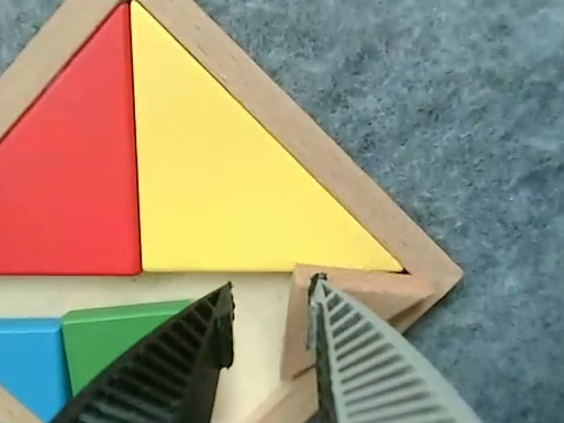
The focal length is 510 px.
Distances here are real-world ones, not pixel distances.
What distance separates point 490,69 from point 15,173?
122 millimetres

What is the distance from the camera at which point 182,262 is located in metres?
0.130

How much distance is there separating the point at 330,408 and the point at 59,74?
0.101 meters

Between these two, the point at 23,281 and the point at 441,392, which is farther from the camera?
the point at 23,281

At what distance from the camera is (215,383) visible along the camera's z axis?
0.372 ft

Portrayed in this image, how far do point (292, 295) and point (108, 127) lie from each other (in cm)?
6.2

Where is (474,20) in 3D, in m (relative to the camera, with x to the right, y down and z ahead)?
(0.047, -0.047, 0.130)

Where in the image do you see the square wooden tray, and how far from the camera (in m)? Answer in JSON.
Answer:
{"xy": [261, 108], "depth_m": 0.126}

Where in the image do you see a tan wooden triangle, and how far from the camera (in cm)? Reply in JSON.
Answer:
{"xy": [363, 289], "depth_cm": 12.6}

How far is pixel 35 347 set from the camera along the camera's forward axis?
0.133 meters

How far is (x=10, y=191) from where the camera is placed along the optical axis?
0.128m

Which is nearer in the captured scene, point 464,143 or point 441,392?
point 441,392

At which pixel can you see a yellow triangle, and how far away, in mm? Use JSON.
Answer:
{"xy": [227, 181], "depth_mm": 127}

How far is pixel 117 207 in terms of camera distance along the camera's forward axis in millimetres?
128

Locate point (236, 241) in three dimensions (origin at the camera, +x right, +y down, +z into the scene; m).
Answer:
(-0.011, 0.008, 0.129)

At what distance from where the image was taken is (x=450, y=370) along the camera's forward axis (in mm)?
143

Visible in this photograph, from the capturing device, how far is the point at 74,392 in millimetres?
135

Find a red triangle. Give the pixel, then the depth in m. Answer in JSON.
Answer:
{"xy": [47, 171], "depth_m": 0.127}

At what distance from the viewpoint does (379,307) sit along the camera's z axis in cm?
12.8

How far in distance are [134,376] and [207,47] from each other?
7.8 cm

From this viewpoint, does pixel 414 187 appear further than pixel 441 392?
Yes
